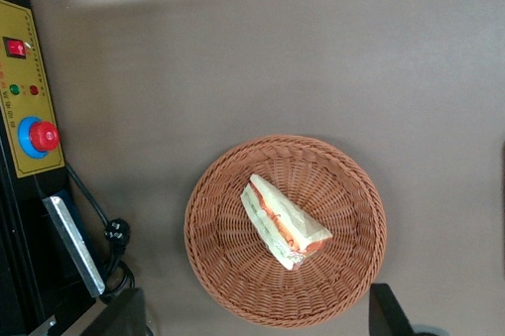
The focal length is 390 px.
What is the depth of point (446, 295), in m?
0.63
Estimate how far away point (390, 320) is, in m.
0.12
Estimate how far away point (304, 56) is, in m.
0.57
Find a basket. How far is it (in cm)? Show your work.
Position in the image: (220, 256)
Endpoints: (184, 231), (386, 231)
Apparent size = 386 - 184 = 202 px
Real size ≈ 29.3 cm
Distance from the camera = focal length · real size / apparent size = 390 · 29.3 / 202 = 56.6 cm
